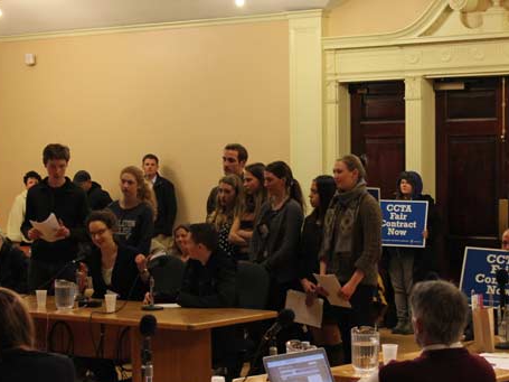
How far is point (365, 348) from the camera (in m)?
4.703
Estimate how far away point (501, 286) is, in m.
5.539
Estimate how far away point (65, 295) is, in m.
6.547
